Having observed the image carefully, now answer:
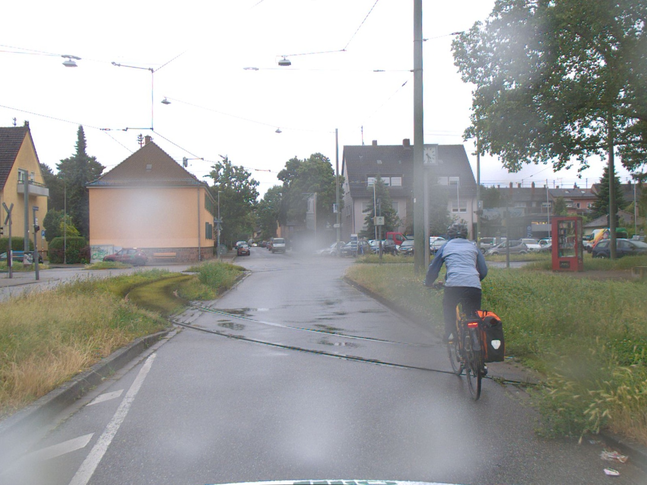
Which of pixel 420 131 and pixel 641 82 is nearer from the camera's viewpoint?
pixel 420 131

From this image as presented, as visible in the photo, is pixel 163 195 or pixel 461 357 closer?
pixel 461 357

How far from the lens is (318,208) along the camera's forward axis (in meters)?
77.5

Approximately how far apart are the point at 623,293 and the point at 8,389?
29.7ft

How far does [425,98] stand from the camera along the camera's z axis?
63.8 feet

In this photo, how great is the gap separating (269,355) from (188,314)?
5.65m

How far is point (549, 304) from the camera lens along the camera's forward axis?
9.75 metres

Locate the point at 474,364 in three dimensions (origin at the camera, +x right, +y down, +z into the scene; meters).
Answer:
(1.40, 1.08, 6.08)

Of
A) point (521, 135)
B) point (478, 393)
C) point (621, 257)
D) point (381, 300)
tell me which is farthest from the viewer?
point (621, 257)

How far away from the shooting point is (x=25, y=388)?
5957mm

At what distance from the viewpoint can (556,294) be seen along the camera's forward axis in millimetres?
11507

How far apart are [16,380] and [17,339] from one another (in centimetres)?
142

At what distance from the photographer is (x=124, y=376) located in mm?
7540

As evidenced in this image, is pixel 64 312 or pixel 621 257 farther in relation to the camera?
pixel 621 257

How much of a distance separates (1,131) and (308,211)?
3375cm

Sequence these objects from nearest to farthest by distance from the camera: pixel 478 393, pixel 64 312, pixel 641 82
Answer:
1. pixel 478 393
2. pixel 64 312
3. pixel 641 82

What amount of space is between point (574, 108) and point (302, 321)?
2282 cm

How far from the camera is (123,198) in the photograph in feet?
194

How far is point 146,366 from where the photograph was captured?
820 centimetres

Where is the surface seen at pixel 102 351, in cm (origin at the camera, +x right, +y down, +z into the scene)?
(-276, 130, 812)

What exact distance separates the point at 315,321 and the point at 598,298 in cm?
552

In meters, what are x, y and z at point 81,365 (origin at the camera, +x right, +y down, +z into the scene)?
(-2.61, 1.27, 7.00)

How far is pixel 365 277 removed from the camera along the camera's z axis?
23.3 metres
